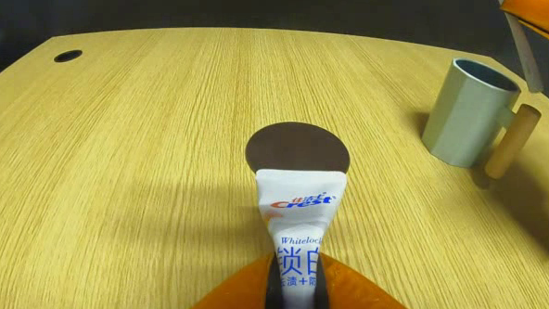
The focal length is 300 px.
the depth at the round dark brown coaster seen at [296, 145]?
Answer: 27.3 centimetres.
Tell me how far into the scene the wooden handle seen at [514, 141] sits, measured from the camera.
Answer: 19.9 centimetres.
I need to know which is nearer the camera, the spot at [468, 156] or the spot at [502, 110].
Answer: The spot at [502, 110].
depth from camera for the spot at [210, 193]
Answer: 22.4 centimetres.
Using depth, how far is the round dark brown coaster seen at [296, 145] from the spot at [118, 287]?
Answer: 20.1 centimetres.
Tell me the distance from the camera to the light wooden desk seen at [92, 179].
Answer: 22.0 centimetres.
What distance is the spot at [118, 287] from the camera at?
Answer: 15.4 centimetres.
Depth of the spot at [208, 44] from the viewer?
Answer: 46.9 centimetres.
